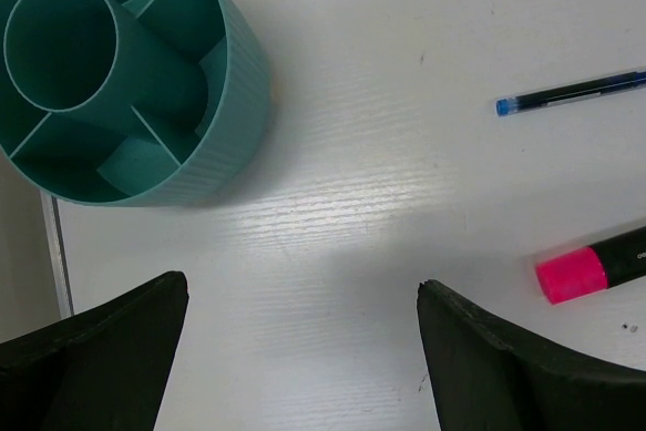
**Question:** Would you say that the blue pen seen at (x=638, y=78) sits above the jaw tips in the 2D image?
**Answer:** Yes.

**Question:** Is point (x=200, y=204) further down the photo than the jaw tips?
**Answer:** No.

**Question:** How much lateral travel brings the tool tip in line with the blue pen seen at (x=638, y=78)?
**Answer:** Around 195 mm right.

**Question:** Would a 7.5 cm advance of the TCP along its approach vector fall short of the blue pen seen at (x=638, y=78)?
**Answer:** Yes

